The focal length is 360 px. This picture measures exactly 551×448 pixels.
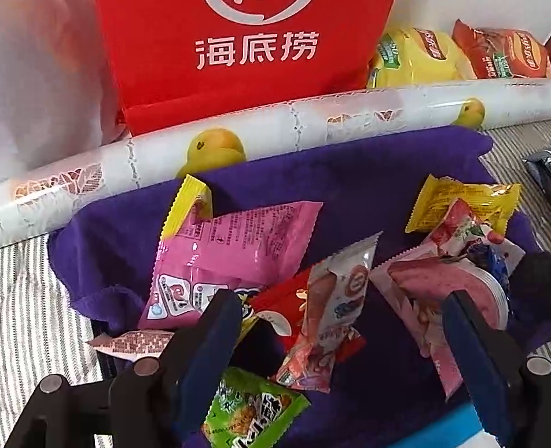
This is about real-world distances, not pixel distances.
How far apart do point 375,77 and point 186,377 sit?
0.326 metres

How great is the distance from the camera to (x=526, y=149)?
0.345 meters

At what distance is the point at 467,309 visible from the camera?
0.090m

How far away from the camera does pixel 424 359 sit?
0.222m

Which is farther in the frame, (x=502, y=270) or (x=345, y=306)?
(x=502, y=270)

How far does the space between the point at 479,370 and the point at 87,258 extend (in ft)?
0.739

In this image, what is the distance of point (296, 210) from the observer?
0.227 metres

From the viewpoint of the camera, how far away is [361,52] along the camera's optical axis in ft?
0.900

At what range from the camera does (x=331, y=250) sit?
0.263m

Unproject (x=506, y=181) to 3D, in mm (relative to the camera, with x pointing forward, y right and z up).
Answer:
(319, 244, 44)

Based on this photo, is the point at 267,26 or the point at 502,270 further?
the point at 267,26

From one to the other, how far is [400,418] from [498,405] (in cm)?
13.8

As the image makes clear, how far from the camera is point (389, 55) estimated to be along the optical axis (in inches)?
12.75

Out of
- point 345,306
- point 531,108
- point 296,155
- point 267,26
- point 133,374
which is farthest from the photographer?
point 531,108

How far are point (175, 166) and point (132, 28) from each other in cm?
10.2

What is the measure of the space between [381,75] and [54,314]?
363 mm

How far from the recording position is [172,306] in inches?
7.66

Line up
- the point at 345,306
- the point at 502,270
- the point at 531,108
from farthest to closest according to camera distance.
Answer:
1. the point at 531,108
2. the point at 502,270
3. the point at 345,306

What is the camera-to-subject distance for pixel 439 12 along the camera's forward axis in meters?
0.378

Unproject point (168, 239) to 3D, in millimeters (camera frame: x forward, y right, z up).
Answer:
(208, -65, -9)

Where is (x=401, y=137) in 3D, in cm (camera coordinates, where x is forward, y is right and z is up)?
(28.7, 10.8, 7.5)

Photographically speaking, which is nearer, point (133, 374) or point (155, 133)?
point (133, 374)

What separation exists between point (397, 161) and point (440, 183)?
0.135ft
